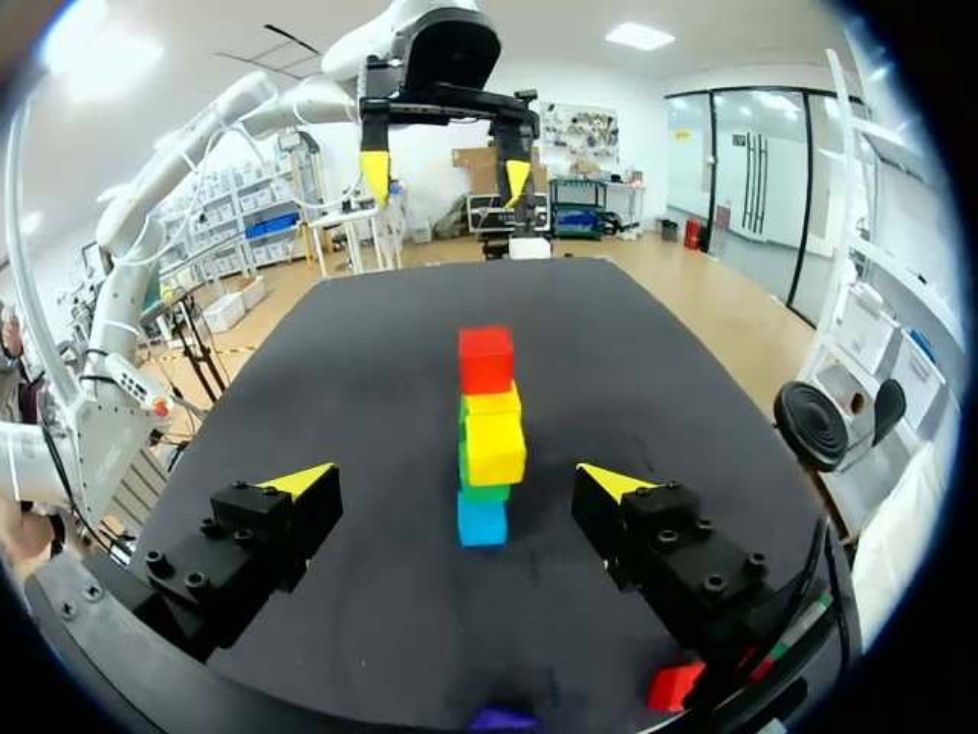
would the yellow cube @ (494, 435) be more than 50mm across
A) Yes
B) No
B

